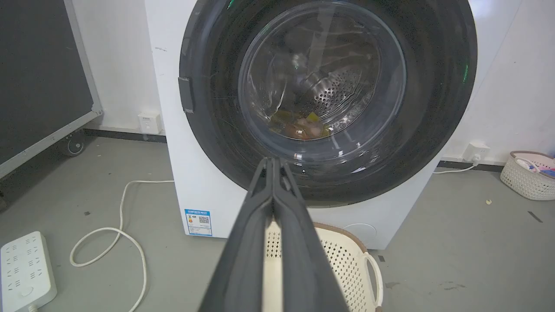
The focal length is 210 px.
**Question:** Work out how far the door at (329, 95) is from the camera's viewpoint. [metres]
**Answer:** Around 0.438 m

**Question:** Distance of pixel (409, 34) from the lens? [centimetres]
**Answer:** Around 32.6 cm

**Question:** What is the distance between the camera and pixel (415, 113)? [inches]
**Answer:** Around 14.8 in

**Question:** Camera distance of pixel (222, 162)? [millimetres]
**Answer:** Around 444 mm

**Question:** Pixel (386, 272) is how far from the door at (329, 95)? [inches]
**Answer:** Around 21.8 in

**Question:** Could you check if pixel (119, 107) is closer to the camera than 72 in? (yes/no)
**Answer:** Yes

